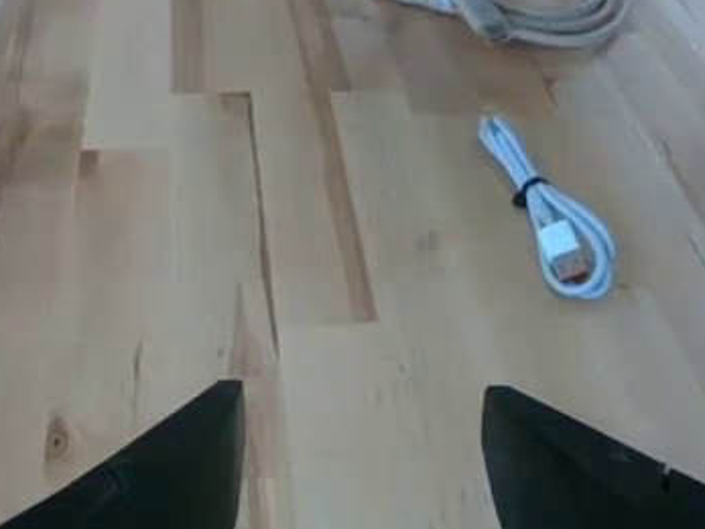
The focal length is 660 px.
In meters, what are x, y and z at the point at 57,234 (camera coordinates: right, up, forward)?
(-0.130, 0.013, 0.282)

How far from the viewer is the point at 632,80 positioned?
1.428 ft

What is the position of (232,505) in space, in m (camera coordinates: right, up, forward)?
(-0.018, -0.035, 0.094)

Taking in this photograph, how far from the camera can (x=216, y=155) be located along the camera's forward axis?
330 mm

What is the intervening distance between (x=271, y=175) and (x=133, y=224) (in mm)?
72

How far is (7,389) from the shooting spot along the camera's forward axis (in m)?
0.233

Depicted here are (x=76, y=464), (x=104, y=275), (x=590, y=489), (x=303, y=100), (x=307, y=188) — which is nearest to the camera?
(x=590, y=489)

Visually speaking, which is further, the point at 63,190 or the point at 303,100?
the point at 303,100

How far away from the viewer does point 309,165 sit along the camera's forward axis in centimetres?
33.3

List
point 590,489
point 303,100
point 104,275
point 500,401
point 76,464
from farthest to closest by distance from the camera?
1. point 303,100
2. point 104,275
3. point 76,464
4. point 500,401
5. point 590,489

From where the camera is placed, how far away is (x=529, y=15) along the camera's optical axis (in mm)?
462

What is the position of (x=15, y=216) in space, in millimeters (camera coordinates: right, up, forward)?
(-152, 22, 286)

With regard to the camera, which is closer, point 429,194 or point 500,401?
point 500,401

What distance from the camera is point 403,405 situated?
0.832 feet

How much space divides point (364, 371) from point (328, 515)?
6.0 centimetres

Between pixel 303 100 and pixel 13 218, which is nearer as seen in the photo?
pixel 13 218

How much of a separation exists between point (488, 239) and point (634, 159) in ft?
0.402

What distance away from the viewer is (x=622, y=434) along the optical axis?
26.0cm

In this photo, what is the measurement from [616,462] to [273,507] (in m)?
0.167

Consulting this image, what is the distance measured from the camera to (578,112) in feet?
1.325

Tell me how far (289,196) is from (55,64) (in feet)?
0.547

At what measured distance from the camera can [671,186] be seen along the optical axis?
36.8cm

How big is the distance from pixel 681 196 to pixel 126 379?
0.971 ft
